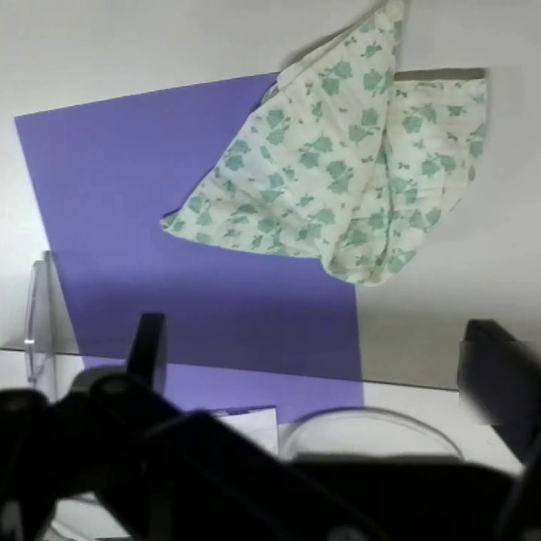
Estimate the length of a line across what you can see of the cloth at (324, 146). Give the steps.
Physical size ≈ 15.6 cm
Opposite edges: (264, 98), (428, 231)
Apparent size = √((428 - 264)² + (231 - 98)²) = 211 px
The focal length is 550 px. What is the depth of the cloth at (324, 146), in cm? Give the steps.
Distance from the camera = focal length · physical size / apparent size = 550 · 15.6 / 211 = 40.7 cm
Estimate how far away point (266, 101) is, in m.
0.420
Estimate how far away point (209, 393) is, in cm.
53.3
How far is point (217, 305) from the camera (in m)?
0.497
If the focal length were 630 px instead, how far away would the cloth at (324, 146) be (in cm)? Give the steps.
Distance from the camera = focal length · physical size / apparent size = 630 · 15.6 / 211 = 46.6 cm
